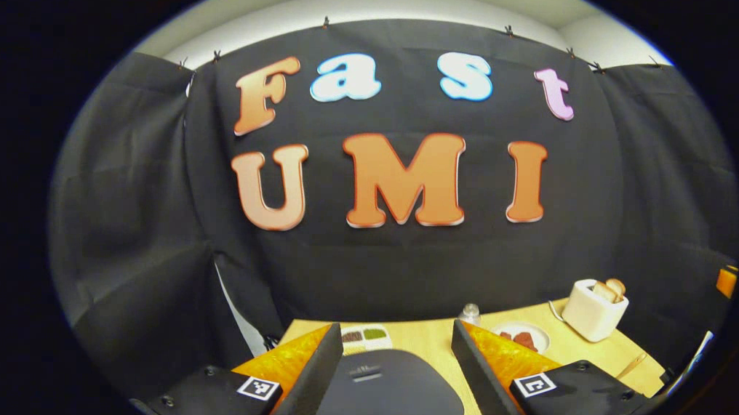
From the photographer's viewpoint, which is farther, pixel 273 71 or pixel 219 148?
pixel 219 148

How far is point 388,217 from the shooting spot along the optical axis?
2.238 ft

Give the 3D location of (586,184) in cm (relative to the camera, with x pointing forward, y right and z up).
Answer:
(59.1, 81.1, 13.3)

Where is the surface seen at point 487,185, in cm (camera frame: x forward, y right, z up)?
(64.2, 35.8, 8.3)

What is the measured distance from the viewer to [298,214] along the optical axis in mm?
721

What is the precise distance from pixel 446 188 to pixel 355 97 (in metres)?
0.425

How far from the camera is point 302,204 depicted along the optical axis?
71.1cm

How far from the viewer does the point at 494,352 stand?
0.275ft

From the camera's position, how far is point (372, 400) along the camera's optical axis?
0.665 ft

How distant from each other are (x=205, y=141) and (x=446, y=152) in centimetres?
89.7

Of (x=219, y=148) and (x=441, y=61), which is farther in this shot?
(x=219, y=148)

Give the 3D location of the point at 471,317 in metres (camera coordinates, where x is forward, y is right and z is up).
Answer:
(0.449, 0.237, -0.290)

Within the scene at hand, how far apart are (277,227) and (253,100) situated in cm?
53.1

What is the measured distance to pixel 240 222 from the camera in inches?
31.73

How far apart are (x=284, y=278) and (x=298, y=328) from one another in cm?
22.0

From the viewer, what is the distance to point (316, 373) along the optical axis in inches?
3.35

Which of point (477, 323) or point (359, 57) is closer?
point (477, 323)

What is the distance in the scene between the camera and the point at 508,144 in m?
0.619

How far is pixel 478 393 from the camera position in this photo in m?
0.066

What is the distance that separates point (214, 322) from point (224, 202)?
552 mm

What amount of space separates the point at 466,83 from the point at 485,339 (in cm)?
78.7

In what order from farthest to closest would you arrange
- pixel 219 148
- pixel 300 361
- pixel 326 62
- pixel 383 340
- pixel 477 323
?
pixel 219 148 → pixel 326 62 → pixel 383 340 → pixel 477 323 → pixel 300 361

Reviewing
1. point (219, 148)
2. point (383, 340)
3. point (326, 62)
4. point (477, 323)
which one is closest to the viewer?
point (477, 323)
